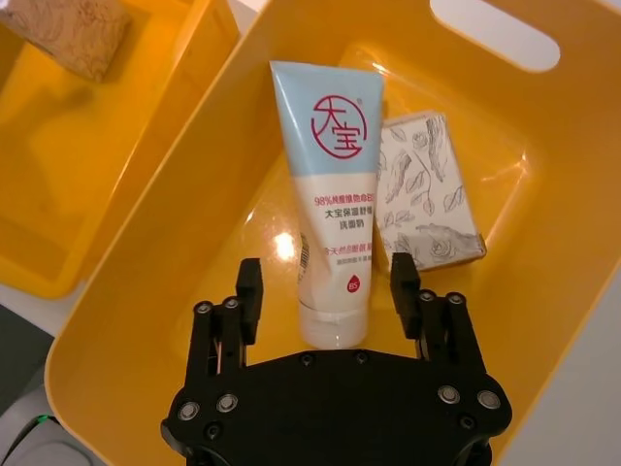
How far is the pale-blue tube near <336, 193> from the printed pack near <424, 189>?
(A) 6.1 cm (B) 2.3 cm (C) 3.8 cm (D) 1.4 cm
A
From where the camera stands, is the pale-blue tube near <336, 193> or pixel <259, 404> closer?
(A) the pale-blue tube near <336, 193> (B) pixel <259, 404>
B
camera to pixel <537, 286> distance pls
(A) 71.8 cm (B) 39.5 cm (C) 21.8 cm
C
Estimate the camera's range to the printed pack near <424, 189>.
(A) 10.4 cm (B) 22.7 cm
B
